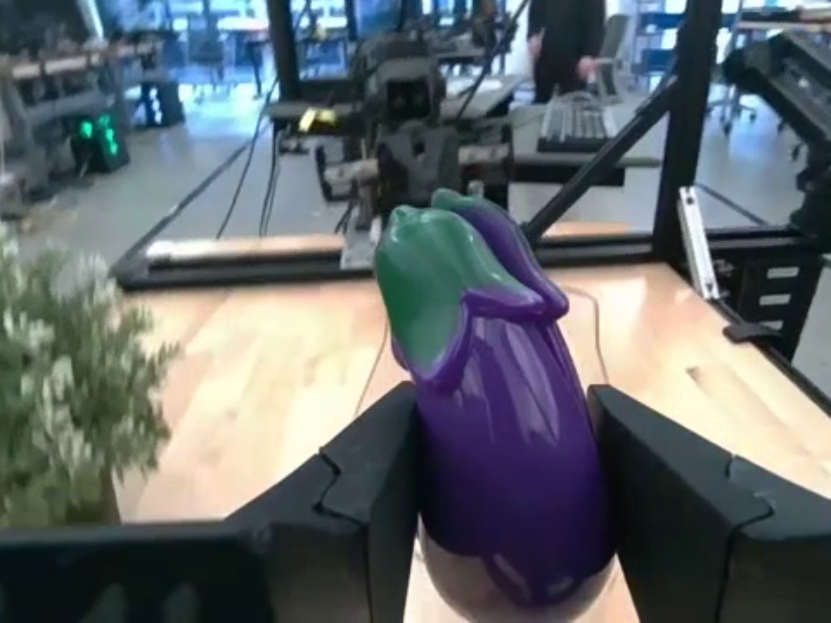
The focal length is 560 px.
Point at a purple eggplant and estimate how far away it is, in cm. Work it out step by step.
Location: (494, 416)
Edge pixels: (419, 412), (578, 380)
Size in the image = √((578 - 419)² + (412 - 380)²) = 162 px
Physical size ≈ 2.6 cm
Depth = focal length · physical size / size in the image = 560 · 2.6 / 162 = 9.0 cm
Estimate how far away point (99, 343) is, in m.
0.293
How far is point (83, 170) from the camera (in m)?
4.301
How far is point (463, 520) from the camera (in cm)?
8.8
